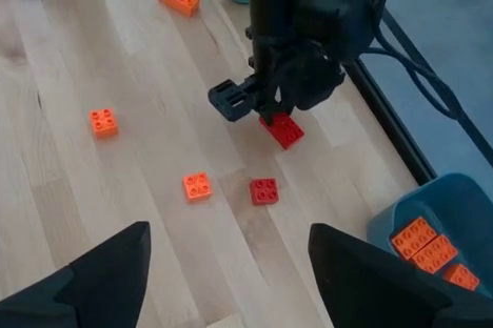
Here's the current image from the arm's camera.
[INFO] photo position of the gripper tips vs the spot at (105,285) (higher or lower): higher
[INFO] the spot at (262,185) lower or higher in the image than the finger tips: higher
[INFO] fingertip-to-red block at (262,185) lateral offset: right 79 mm
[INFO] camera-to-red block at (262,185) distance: 462 mm
